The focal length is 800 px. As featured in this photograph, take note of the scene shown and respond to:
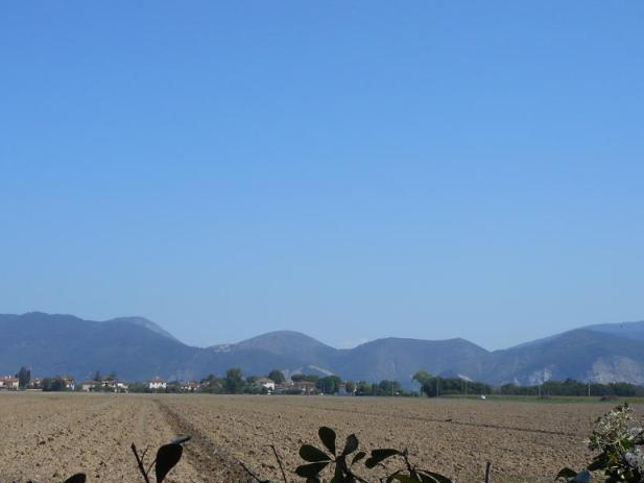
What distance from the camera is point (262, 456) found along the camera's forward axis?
2782cm

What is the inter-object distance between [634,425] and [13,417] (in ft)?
174

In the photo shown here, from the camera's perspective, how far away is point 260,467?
23726 millimetres

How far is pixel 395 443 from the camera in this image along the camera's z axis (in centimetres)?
3540

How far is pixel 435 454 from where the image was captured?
30.5m

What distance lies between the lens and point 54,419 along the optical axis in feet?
160

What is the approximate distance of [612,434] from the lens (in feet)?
8.09

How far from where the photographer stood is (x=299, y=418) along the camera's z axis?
57840mm

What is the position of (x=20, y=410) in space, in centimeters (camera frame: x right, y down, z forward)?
(-2348, 1308, 6084)

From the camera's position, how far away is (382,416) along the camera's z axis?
221ft

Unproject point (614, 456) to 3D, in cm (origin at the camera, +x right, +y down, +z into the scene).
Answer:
(80, 59, 224)

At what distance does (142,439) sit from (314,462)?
36.2 m

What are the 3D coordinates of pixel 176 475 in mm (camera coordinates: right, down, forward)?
(-4146, 6631, 22515)

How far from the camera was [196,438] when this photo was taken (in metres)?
36.6
